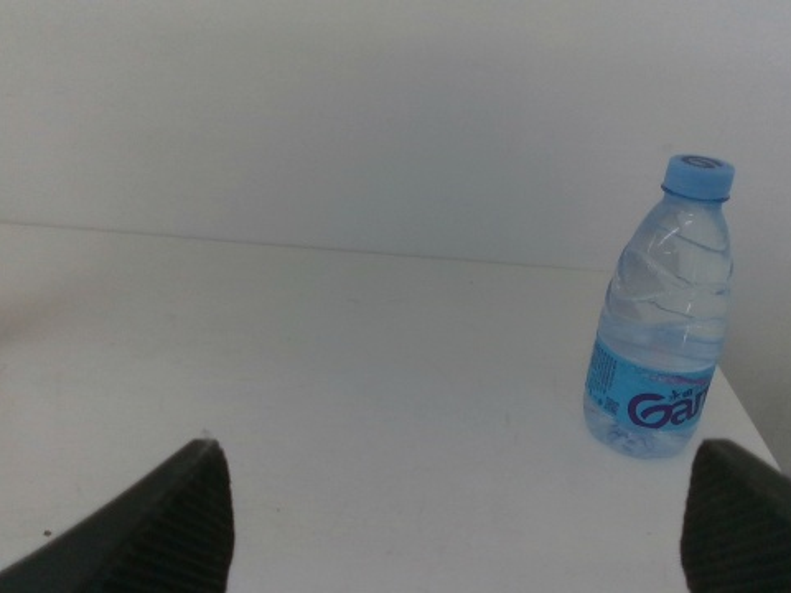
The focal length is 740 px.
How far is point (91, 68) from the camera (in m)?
0.574
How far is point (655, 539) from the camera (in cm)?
36.3
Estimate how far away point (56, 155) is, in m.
0.611
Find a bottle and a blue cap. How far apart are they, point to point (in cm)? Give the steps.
Bottle: at (663, 318), depth ~ 37.3 cm
Blue cap: at (701, 175), depth ~ 34.2 cm
Difference in the image plane ~ 6.7 cm
Depth difference = 37.3 - 34.2 = 3.1 cm
Distance = sqrt(difference in the image plane**2 + depth difference**2) = sqrt(6.7**2 + 3.1**2) = 7.4 cm
